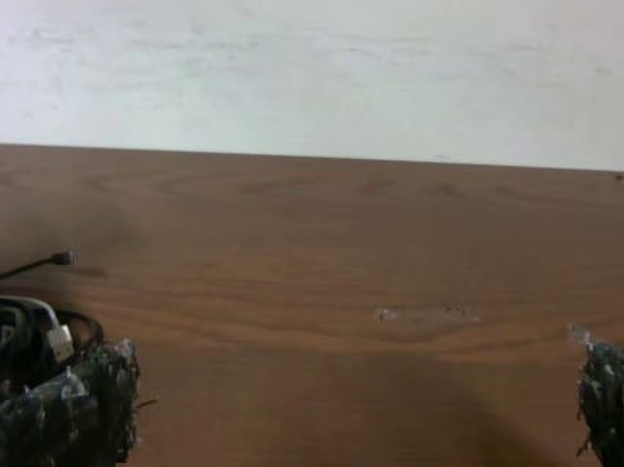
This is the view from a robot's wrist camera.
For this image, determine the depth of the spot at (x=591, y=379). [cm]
8.8cm
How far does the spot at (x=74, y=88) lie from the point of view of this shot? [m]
0.613m
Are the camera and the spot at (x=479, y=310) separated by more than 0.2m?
yes
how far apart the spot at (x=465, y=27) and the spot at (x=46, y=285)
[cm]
50.6cm
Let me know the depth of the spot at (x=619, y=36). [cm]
49.5cm
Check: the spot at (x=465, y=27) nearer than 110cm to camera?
yes
